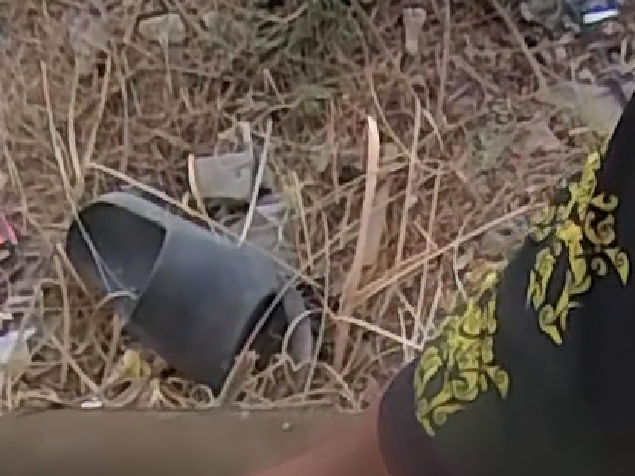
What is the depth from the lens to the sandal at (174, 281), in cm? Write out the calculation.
Opposite edges: (69, 228), (310, 360)
Physical size parallel to the image plane ≈ 24.6 cm
Size in the image = √((310 − 69)² + (360 − 228)²) = 275 px
Focal length ≈ 970 px
Depth = focal length × physical size ÷ size in the image = 970 × 24.6 ÷ 275 = 86.8 cm
